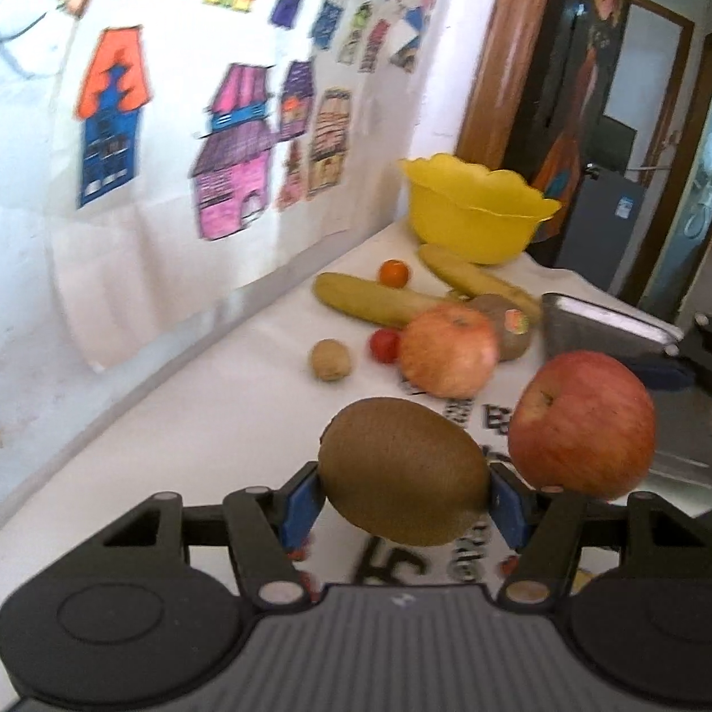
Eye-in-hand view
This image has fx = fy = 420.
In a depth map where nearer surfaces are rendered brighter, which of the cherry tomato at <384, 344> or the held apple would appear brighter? the held apple
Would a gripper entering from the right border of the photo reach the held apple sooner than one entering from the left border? yes
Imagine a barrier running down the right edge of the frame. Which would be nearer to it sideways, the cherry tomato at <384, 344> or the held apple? the held apple
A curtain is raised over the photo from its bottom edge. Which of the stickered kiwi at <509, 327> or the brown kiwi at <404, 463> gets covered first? the brown kiwi
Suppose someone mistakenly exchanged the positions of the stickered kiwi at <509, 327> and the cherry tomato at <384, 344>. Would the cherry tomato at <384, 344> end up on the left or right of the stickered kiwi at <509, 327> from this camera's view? right
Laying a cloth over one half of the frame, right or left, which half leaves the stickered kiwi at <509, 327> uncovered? left
